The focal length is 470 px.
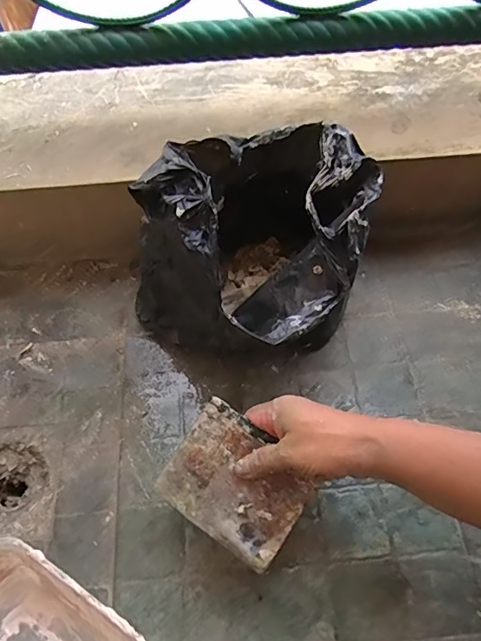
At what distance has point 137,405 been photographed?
1.706ft

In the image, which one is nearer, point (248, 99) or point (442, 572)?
point (442, 572)

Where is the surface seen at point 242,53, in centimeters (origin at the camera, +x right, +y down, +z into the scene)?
(0.2, -28.5, 49.9)

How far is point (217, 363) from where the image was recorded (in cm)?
53.6

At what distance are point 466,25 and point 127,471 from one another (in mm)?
592

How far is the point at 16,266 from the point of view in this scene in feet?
2.02

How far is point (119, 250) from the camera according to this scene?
2.034 feet

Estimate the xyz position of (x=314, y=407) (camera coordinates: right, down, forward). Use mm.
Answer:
(59, 69, 374)

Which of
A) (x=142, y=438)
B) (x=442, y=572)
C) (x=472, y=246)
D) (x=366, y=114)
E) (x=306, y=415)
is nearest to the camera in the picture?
(x=306, y=415)

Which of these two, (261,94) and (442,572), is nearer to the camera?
(442,572)

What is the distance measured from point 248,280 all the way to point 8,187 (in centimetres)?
28.4

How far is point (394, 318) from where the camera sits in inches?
22.66

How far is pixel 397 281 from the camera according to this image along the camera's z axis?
0.60 m

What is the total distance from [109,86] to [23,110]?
0.11 metres

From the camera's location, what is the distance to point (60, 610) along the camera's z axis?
0.27 meters

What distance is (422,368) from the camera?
21.32 inches

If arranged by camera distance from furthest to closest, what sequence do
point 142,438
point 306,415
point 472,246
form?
point 472,246, point 142,438, point 306,415

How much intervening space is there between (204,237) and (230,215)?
240mm

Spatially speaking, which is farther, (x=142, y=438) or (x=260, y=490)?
(x=142, y=438)

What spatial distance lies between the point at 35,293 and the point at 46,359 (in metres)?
0.10

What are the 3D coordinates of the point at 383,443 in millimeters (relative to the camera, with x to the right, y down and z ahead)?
(101, 87, 331)

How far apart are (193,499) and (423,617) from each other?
9.02 inches

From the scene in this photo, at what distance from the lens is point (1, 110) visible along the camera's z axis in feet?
1.86
